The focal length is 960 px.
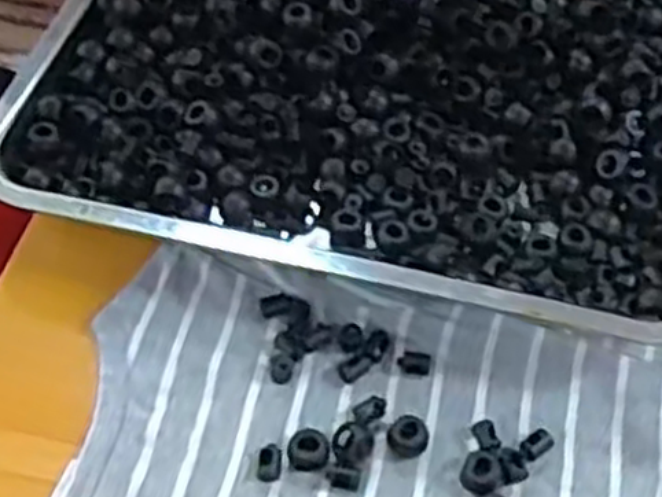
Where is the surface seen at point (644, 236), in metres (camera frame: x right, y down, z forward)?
(0.149, -0.005, 0.452)

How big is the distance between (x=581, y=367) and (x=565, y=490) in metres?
0.06

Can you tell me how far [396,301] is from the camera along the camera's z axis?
448mm

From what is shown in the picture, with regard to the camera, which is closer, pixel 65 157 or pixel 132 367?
pixel 132 367

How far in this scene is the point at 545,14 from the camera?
49.4cm

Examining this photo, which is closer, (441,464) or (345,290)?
(441,464)

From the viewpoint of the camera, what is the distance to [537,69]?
488 millimetres

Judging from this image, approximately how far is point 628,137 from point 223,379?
224 mm

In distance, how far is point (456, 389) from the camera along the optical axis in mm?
424

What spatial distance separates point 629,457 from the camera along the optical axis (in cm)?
40.6

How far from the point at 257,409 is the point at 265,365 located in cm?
2.1

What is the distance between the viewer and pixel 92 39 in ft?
1.62

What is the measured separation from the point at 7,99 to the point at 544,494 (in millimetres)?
312

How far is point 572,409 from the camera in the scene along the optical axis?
419 mm

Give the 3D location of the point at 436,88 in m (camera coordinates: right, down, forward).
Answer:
(0.054, -0.082, 0.488)

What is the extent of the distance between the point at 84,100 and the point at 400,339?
7.87 inches

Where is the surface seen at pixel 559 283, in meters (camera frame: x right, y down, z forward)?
(0.103, 0.016, 0.431)

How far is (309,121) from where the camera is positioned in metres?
0.48

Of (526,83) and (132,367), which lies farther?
(526,83)

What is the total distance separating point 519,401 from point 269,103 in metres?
0.19

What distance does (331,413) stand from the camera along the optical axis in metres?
0.42
